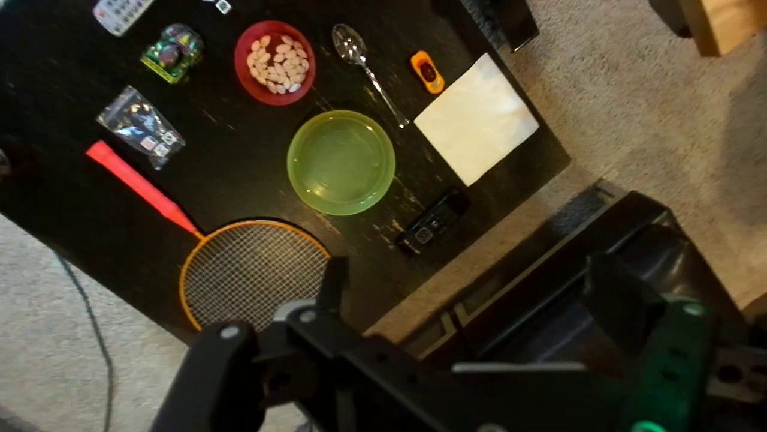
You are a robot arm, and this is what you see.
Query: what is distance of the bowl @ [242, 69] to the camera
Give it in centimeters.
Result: around 70.1 centimeters
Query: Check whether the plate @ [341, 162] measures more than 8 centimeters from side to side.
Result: yep
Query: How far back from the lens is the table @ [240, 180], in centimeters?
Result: around 77.3 centimeters
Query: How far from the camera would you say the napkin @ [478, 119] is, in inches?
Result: around 30.4 inches
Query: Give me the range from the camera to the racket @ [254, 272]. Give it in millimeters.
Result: around 838 millimeters
